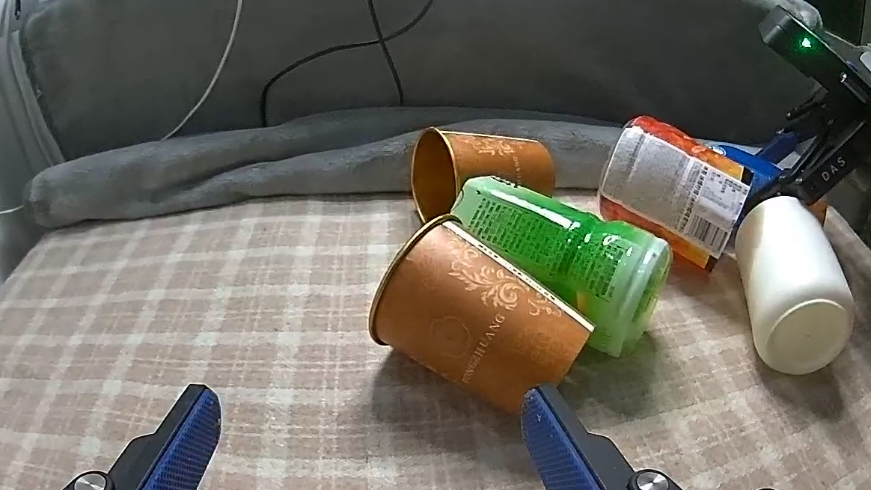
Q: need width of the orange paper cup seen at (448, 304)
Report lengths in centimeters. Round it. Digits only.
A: 5
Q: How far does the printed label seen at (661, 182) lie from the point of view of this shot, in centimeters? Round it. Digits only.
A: 23
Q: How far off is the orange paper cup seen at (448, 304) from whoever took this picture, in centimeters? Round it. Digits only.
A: 18
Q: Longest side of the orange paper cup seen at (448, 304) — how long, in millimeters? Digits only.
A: 78
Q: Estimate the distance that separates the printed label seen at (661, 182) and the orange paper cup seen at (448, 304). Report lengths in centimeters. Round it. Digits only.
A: 17
